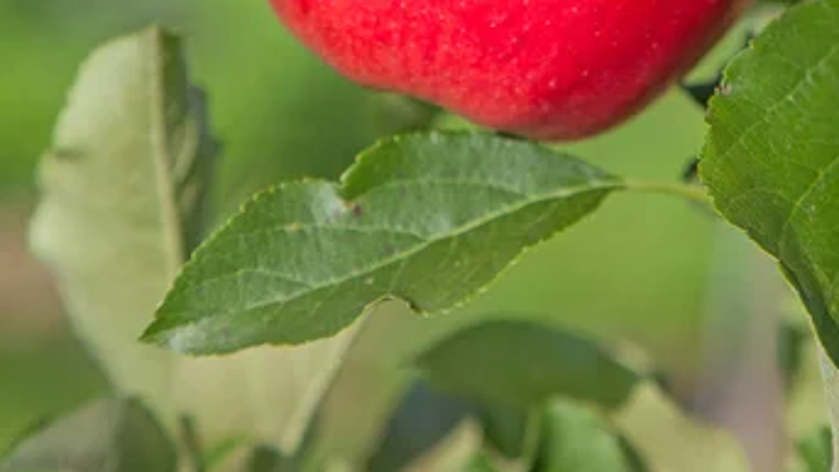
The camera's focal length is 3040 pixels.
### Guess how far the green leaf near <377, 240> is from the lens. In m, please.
0.381 metres.

